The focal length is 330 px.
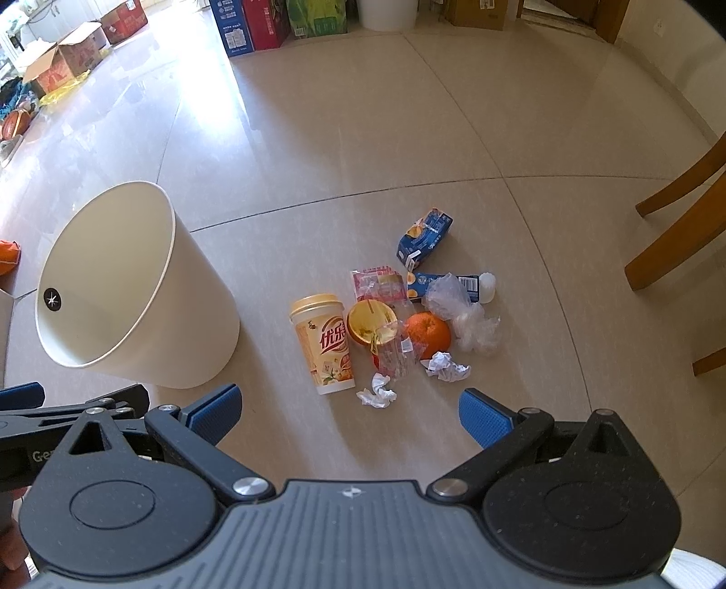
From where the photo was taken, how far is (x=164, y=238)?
481 millimetres

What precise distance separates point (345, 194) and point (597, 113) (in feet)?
3.163

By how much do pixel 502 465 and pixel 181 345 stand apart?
0.409m

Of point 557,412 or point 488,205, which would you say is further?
point 488,205

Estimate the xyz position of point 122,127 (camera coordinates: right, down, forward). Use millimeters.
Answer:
(-814, -638, 858)

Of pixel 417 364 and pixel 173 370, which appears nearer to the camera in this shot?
pixel 173 370

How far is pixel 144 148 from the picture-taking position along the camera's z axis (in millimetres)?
784

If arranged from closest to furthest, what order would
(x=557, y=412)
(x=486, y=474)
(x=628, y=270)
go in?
(x=486, y=474) < (x=557, y=412) < (x=628, y=270)

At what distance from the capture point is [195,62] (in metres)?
1.000

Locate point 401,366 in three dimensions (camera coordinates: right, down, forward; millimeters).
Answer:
(67, 82, 485)

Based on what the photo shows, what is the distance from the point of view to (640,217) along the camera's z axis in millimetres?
627

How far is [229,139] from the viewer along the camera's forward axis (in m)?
0.753

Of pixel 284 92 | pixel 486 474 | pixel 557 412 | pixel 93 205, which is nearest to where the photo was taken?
pixel 486 474

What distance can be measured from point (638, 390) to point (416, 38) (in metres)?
1.288

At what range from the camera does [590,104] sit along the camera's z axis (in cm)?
81.2

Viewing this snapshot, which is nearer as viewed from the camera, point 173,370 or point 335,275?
point 173,370

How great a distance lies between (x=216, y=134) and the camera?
30.25 inches

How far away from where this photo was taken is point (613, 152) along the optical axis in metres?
0.717

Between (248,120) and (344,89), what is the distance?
0.910ft

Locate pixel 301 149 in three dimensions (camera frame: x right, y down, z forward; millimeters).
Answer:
(-122, -368, 716)

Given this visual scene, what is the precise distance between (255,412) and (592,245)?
737 millimetres

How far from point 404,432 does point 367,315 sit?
18.6cm

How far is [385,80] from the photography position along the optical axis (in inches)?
32.23
